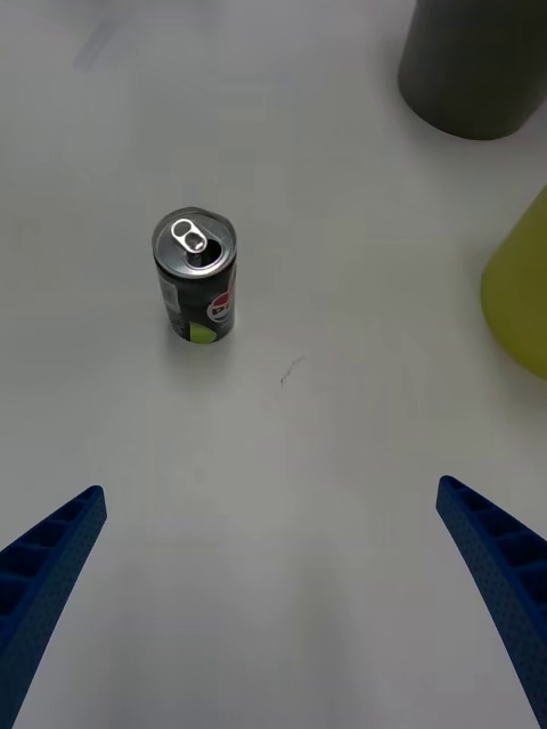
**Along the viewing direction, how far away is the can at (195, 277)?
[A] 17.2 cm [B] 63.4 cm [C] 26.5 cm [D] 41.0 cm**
[C] 26.5 cm

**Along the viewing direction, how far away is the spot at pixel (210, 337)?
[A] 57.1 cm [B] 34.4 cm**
[B] 34.4 cm

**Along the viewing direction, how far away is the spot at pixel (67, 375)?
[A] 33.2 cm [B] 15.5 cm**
[A] 33.2 cm

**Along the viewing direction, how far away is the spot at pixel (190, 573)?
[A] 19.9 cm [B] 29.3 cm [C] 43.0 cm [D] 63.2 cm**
[B] 29.3 cm

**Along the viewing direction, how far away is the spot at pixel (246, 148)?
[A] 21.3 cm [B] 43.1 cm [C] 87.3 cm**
[B] 43.1 cm

